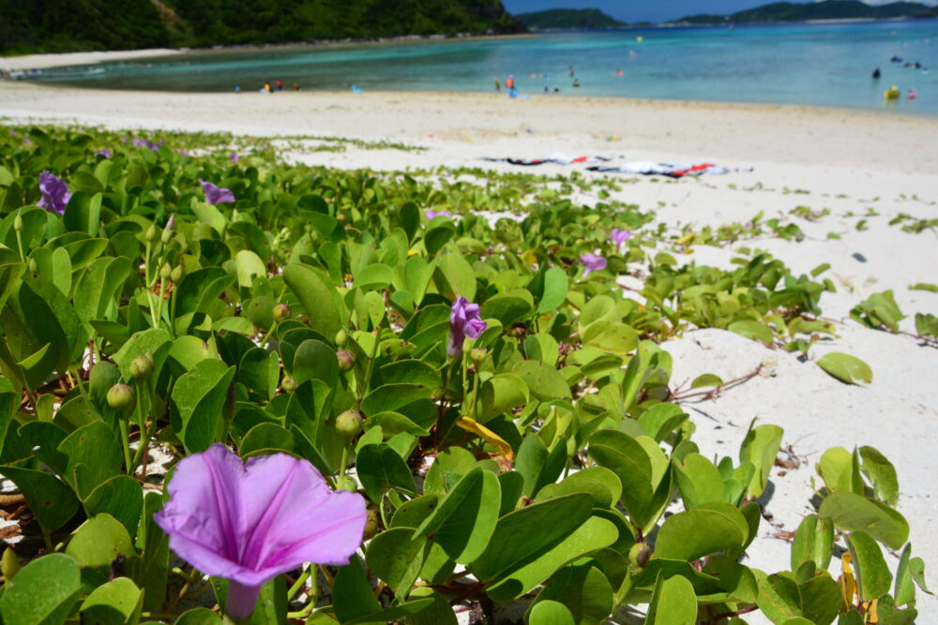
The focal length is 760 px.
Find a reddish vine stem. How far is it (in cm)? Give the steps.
Location: (718, 388)
Edge pixels: (673, 400), (761, 371)
Span in the image = √((761 - 673)² + (400 - 371)²) = 93 px
Real span ≈ 8.8 cm
Distance from the camera = focal length × real span / span in the image = 760 × 8.8 / 93 = 71.9 cm
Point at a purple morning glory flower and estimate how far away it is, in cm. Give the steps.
Location: (463, 325)
Edge pixels: (454, 357), (470, 302)
Span in the image = √((470 - 454)² + (357 - 302)²) = 57 px
Real span ≈ 3.9 cm
Distance from the camera = focal length × real span / span in the image = 760 × 3.9 / 57 = 52.0 cm
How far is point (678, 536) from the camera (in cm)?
42.4
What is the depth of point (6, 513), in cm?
44.4
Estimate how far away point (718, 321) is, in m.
0.861
